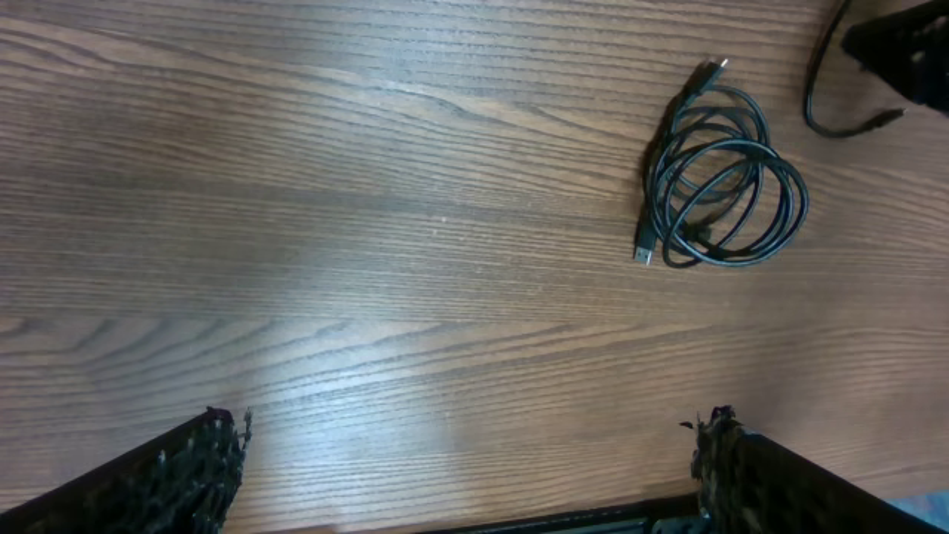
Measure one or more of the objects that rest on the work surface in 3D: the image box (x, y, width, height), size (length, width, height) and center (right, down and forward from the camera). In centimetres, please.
- coiled black USB cable: [635, 61, 173, 207]; [17.3, 14.7, 7.2]; [20.0, -4.7, 36.5] cm

